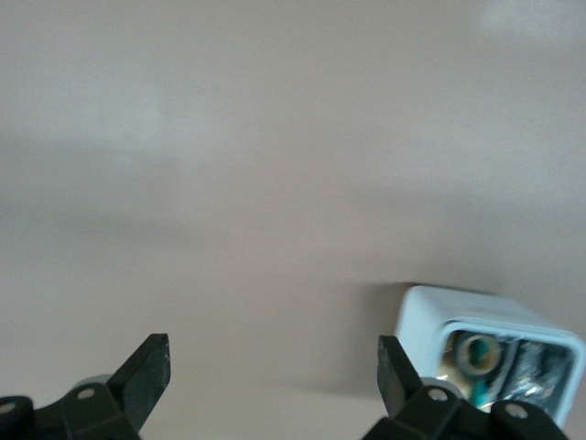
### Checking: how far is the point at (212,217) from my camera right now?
Around 44.4 cm

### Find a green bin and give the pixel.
Not visible

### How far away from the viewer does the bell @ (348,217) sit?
Bell not found

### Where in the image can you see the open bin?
(490,354)

